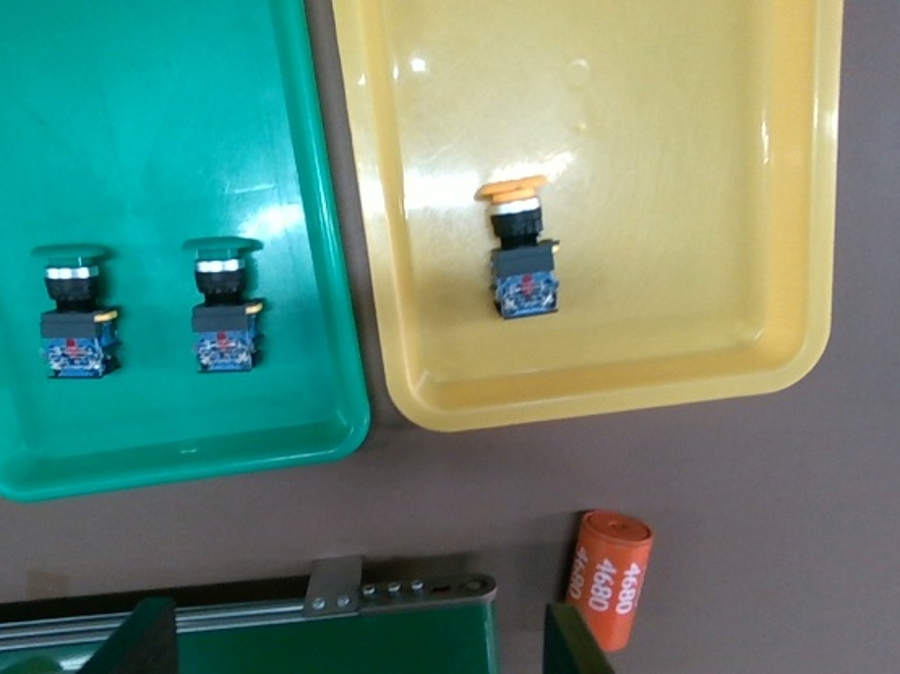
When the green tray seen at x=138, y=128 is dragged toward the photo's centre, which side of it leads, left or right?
right
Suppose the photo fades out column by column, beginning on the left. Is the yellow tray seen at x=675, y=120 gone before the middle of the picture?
no
